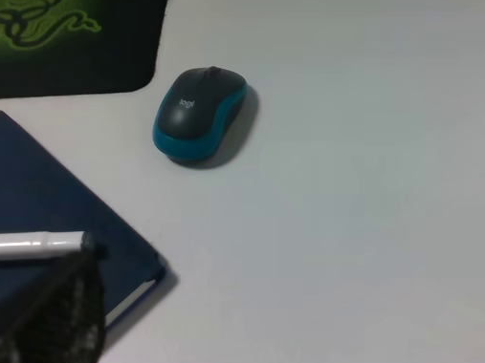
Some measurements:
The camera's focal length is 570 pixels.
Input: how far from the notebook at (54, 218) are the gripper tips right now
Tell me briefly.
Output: 346 mm away.
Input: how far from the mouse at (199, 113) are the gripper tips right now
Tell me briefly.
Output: 326 mm away.
